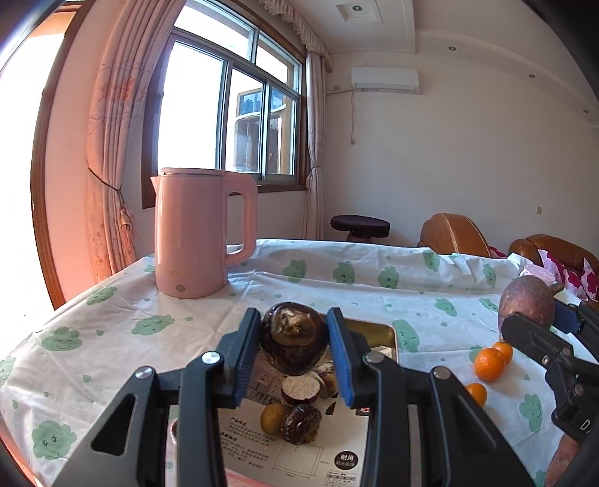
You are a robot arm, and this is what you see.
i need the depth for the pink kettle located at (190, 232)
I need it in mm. About 339mm.
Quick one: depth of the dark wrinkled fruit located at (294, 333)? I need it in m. Around 0.106m.
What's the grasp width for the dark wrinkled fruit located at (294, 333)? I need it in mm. The dark wrinkled fruit located at (294, 333): about 36mm.
